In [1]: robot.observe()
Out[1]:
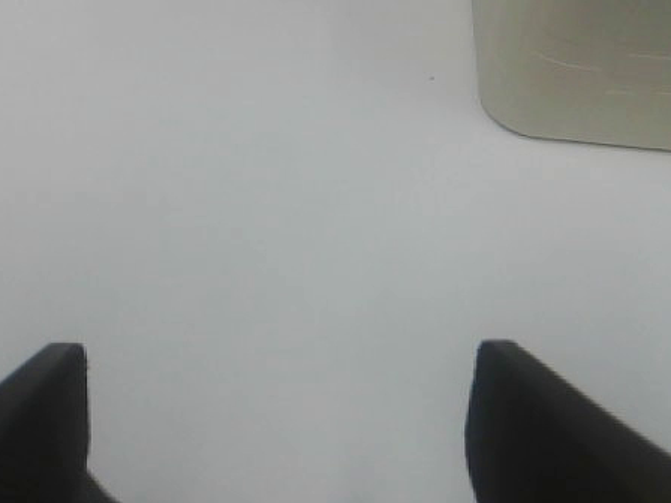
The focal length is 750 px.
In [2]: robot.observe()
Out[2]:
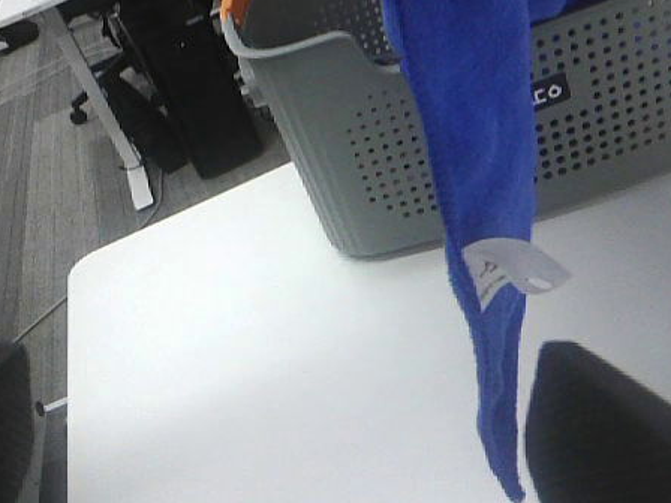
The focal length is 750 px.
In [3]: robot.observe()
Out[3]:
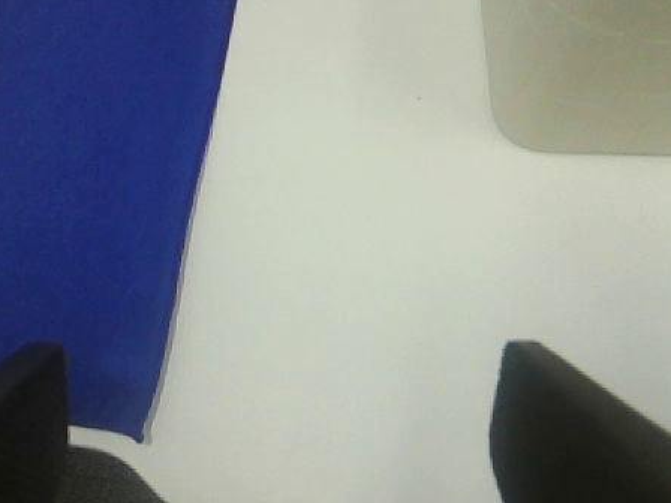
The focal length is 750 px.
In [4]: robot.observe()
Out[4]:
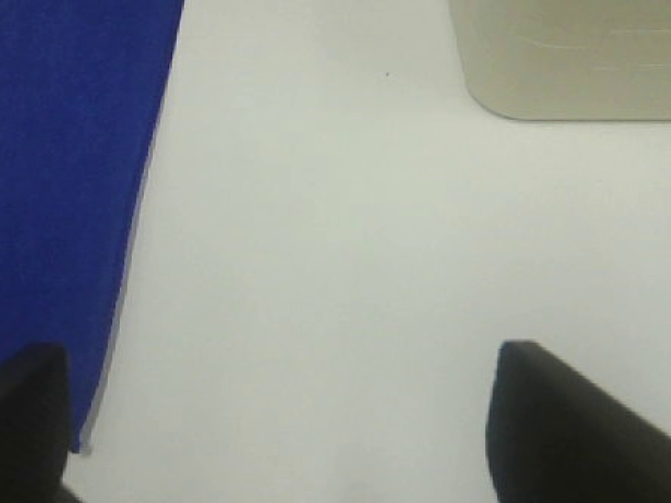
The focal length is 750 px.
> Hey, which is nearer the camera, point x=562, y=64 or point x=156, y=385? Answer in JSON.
{"answer": "point x=156, y=385"}
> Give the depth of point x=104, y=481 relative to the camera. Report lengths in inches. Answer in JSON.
{"answer_in": 12.9}
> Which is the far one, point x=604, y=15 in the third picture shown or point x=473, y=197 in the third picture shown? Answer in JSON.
{"answer": "point x=473, y=197 in the third picture shown"}
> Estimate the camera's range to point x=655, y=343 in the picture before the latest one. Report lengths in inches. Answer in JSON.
{"answer_in": 17.8}
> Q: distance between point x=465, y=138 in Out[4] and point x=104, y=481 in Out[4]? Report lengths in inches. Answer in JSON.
{"answer_in": 10.5}
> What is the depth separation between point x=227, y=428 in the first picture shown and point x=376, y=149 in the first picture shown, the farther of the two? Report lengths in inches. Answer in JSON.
{"answer_in": 3.4}
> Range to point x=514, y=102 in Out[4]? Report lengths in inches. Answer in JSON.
{"answer_in": 17.0}
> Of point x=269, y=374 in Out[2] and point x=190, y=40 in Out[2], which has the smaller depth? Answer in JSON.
{"answer": "point x=269, y=374 in Out[2]"}
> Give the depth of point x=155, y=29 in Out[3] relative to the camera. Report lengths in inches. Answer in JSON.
{"answer_in": 20.0}
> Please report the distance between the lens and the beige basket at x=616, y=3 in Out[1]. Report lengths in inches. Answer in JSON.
{"answer_in": 13.7}
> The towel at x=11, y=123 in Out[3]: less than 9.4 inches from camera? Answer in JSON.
{"answer": false}
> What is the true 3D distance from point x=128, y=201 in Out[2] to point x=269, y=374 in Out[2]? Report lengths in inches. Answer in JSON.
{"answer_in": 83.7}
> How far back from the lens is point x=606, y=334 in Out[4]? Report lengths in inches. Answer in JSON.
{"answer_in": 15.2}
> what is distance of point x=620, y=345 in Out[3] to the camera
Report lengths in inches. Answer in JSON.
{"answer_in": 17.7}
